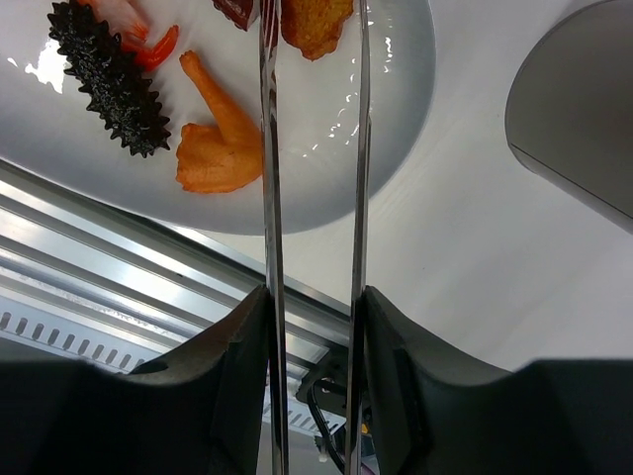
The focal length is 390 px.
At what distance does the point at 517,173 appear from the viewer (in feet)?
0.86

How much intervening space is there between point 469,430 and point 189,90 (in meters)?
0.21

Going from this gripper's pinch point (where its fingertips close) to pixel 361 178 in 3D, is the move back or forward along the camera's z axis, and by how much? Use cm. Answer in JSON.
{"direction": "forward", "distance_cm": 6.9}

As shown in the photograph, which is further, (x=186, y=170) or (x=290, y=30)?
(x=186, y=170)

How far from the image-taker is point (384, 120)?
212 millimetres

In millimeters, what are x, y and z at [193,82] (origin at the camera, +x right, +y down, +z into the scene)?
(-65, -82, 198)

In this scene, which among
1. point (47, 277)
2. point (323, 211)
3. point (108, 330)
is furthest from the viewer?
point (108, 330)

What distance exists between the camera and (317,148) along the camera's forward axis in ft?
0.74

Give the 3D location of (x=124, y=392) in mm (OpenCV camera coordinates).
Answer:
(-21, 16, 41)

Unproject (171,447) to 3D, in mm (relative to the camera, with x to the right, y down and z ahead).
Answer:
(-21, 29, 54)

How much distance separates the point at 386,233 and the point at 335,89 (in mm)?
107

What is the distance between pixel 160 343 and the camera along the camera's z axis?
305mm

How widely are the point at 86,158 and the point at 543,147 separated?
0.810 feet

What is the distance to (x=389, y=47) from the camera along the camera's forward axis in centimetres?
19.5

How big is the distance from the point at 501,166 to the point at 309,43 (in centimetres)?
15.4

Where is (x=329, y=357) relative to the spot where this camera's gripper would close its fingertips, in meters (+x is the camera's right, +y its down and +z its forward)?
(0.010, 0.079, 0.179)

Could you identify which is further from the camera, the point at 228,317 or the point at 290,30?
the point at 290,30

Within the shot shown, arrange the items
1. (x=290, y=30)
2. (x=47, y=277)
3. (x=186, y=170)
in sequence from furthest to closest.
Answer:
(x=47, y=277), (x=186, y=170), (x=290, y=30)

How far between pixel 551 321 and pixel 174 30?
1.195 ft

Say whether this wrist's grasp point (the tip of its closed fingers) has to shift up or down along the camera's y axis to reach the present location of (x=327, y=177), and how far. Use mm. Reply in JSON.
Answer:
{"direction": "up", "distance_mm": 57}

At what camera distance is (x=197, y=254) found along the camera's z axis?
277 millimetres

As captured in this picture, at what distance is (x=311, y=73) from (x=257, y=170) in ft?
0.19

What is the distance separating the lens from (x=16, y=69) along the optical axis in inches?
7.46

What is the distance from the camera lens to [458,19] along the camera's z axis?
0.680 feet

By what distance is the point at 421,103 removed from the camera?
198mm

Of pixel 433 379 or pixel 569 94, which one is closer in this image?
pixel 433 379

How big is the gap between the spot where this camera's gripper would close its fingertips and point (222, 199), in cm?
10.2
